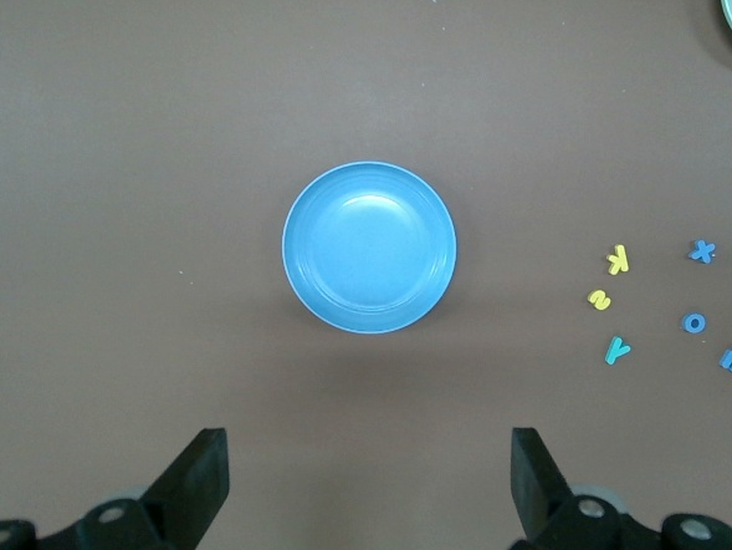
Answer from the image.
### Q: lateral offset of the round mid-blue plate at (368, 239) from the end effector's fingertips.
left by 2.9 centimeters

### Going 60 centimeters along the direction the fingers point: short of the round mid-blue plate at (368, 239) still? Answer yes or no.
no

### How far vertically does the round mid-blue plate at (368, 239) sit from the gripper's forward line, in the gripper's own frame?
up by 4.7 centimeters

